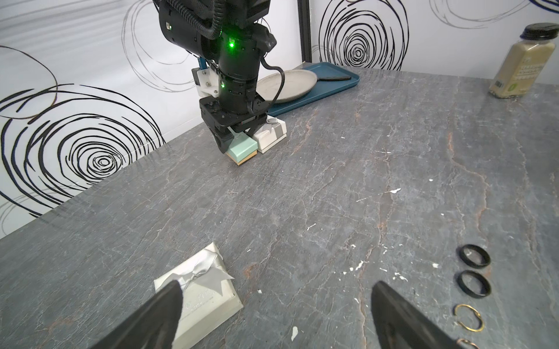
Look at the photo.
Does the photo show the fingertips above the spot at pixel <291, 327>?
Yes
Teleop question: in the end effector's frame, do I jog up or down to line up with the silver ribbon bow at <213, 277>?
Down
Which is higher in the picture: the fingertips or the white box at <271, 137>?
The white box at <271, 137>
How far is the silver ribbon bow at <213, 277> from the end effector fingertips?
14.4 centimeters
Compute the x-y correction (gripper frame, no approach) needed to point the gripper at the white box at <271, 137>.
Left 1.3 centimeters; down 3.1 centimeters
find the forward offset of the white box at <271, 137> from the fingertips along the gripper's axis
33.8 centimeters
